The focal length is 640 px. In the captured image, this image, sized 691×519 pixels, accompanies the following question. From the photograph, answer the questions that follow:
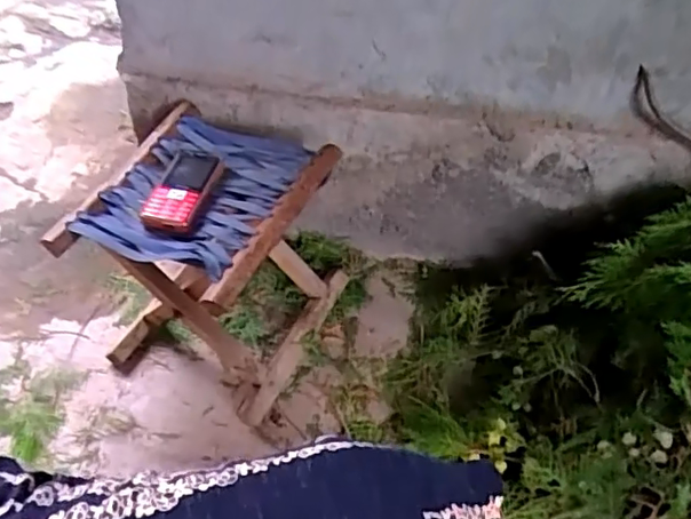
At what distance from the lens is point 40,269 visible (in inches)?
37.29

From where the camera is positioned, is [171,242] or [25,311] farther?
[25,311]

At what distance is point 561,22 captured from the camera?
2.440 feet

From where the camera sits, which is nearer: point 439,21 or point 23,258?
point 439,21

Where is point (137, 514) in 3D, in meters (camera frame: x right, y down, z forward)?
(-0.094, 0.115, 0.290)

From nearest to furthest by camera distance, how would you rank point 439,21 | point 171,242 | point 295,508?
point 295,508
point 171,242
point 439,21

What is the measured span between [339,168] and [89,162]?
1.591 feet

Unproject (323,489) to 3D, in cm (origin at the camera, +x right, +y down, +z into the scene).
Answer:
(-1.0, 10.2, 28.5)

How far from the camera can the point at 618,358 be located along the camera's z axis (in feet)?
2.35

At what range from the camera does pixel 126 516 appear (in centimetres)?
29.0

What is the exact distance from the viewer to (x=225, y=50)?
0.82m

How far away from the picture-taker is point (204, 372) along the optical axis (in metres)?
0.84

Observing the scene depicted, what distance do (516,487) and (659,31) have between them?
0.53 meters

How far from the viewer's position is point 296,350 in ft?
2.77

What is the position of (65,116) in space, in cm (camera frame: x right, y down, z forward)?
(-51.1, -26.2, 117.7)

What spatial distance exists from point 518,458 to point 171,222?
471 mm

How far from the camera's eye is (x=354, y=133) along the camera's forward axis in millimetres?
830

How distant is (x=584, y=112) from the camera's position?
790 mm

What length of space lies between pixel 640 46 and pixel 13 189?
950 millimetres

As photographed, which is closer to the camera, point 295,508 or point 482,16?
point 295,508

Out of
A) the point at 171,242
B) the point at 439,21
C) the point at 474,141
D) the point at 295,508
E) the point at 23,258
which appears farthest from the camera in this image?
the point at 23,258

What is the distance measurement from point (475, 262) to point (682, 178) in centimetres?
29.1

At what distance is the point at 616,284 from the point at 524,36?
1.020 ft
